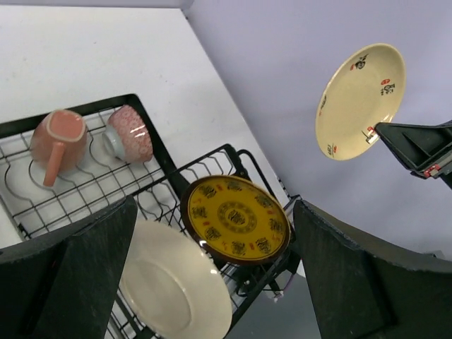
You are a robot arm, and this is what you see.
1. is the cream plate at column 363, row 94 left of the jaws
No.
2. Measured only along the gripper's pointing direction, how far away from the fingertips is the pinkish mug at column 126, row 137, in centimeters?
27.4 cm.
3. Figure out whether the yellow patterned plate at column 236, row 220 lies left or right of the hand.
Right.
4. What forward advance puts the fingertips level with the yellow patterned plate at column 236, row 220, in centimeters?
10.5 cm.
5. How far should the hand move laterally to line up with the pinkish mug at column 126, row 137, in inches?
Left: 6.8 in.
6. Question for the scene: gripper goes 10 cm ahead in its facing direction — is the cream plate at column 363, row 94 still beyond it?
Yes.
